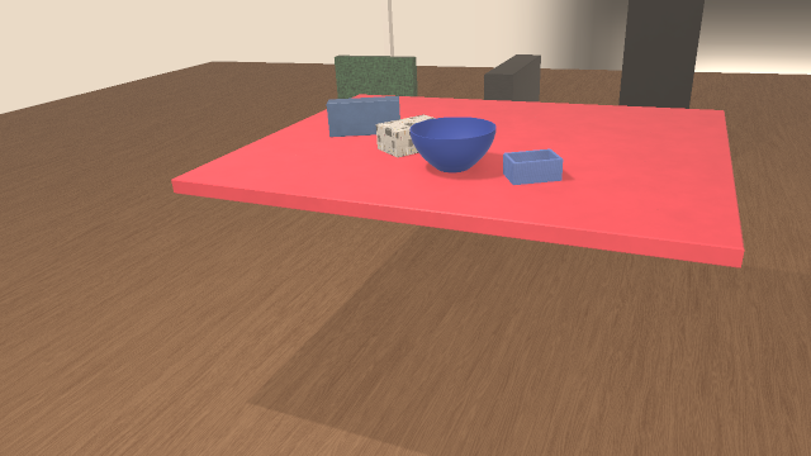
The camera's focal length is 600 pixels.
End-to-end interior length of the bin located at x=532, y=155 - 7.8 cm
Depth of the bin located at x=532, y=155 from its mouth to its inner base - 3.5 cm
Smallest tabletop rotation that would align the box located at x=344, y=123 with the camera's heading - 89°
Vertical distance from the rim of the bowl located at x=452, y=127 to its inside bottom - 7.5 cm
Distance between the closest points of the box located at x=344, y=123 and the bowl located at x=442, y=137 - 19.8 cm
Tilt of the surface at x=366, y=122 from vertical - 0°
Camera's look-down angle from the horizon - 24°
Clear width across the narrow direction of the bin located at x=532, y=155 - 5.3 cm
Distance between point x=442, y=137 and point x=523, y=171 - 22.0 cm
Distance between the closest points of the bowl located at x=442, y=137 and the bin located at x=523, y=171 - 2.9 cm
